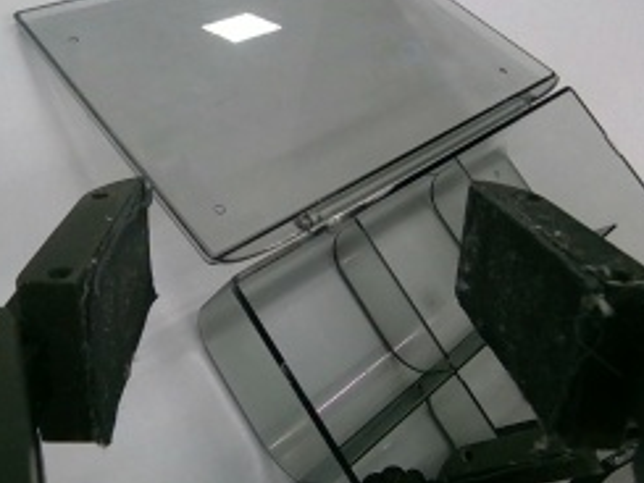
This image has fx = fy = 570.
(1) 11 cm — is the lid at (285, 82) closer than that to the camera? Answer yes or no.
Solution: No
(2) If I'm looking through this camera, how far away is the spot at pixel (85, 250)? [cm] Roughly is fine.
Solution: Somewhere near 7 cm.
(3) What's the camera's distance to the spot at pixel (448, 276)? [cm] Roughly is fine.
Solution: Roughly 24 cm.
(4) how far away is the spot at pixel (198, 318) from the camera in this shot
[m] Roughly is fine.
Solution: 0.18 m.
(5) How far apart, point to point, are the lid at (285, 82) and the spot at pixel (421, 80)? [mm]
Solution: It's about 74 mm.
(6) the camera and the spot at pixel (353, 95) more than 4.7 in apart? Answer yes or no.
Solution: Yes
